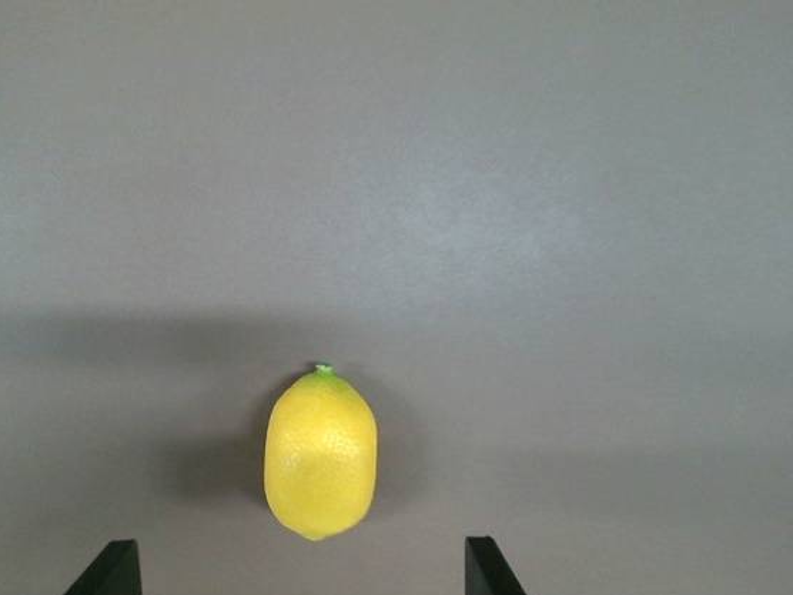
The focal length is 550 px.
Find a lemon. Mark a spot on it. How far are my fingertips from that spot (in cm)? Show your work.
Where the fingertips would meet: at (303, 545), depth: about 16.4 cm
Lemon: at (323, 431), depth: about 26.5 cm
Ahead = object depth - fingertip depth = 26.5 - 16.4 = 10.1 cm
Right of the fingertips: about 0.3 cm
Down from the fingertips: about -1.8 cm
Straight-line distance = sqrt(ahead^2 + right^2 + down^2) = sqrt(10.1^2 + 0.3^2 + (-1.8)^2) = 10.3 cm
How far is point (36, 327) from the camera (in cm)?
31.4
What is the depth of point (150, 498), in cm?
32.7
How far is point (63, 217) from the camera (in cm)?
30.6
